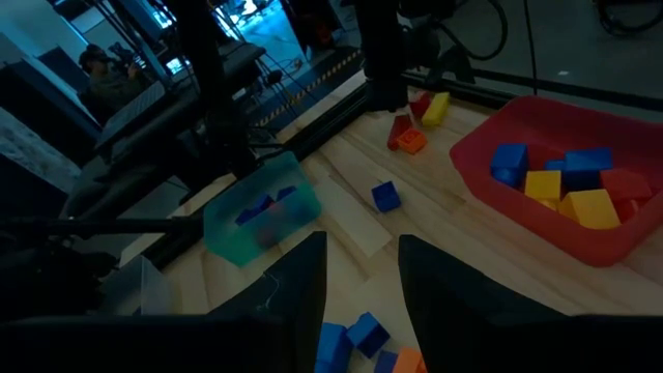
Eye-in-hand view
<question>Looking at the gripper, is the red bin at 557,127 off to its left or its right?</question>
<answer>Right.</answer>
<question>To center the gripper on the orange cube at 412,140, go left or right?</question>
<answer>Right.</answer>
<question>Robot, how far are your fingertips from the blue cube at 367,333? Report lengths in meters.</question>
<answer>About 0.247m.</answer>
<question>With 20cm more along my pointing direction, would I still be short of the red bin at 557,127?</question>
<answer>Yes.</answer>
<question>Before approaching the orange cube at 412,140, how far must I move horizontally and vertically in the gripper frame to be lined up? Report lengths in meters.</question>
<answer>0.110m right, 0.058m down.</answer>
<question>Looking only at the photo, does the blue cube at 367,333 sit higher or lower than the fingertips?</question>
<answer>Lower.</answer>
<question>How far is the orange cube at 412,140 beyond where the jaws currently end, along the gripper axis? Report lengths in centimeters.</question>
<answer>About 41.7cm.</answer>
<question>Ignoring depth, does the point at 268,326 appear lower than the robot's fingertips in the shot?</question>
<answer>Yes.</answer>
